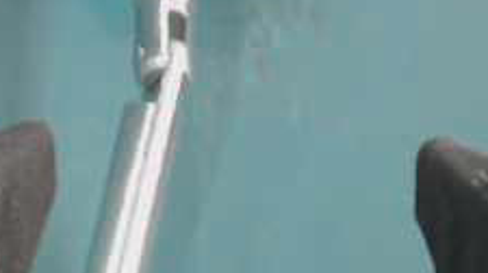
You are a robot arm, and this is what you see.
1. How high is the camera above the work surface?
10.2 inches
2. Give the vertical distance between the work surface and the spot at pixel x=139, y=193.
1.4 inches
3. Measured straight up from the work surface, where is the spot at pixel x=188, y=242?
0.0 inches
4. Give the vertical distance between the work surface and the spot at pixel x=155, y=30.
1.9 inches
